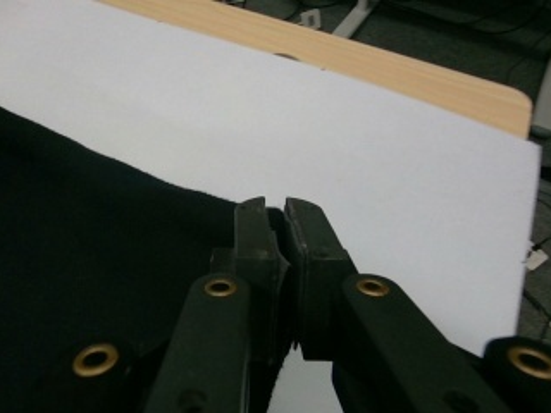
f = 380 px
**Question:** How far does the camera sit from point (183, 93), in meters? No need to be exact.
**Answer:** 0.35 m

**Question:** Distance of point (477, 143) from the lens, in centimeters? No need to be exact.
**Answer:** 33 cm

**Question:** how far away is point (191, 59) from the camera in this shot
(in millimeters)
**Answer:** 379 mm

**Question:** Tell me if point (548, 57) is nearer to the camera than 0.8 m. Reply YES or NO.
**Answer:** NO

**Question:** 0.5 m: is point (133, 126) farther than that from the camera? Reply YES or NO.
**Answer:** NO

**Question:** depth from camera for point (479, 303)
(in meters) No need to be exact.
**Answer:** 0.25 m

